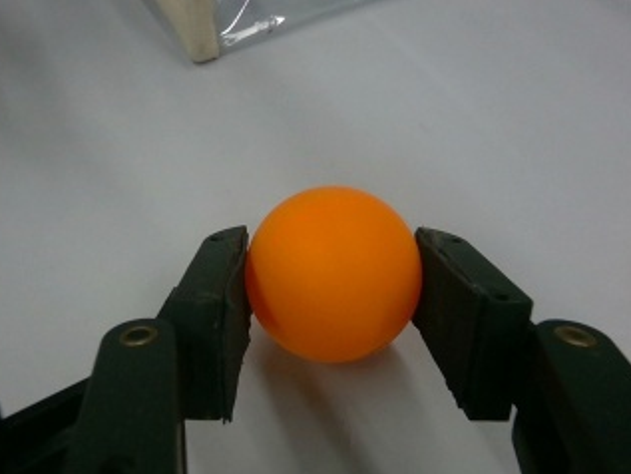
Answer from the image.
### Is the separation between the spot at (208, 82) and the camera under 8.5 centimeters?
no

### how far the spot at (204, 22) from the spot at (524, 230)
It's about 13.4 centimeters.

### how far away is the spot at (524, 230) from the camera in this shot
Somewhere near 14.0 centimeters.

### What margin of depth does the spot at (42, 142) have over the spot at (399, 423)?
Looks like 3.8 centimeters.

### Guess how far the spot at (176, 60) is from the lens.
Approximately 17.1 centimeters.

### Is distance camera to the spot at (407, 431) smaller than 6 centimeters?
no

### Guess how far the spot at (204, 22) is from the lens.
15.9 centimeters from the camera.

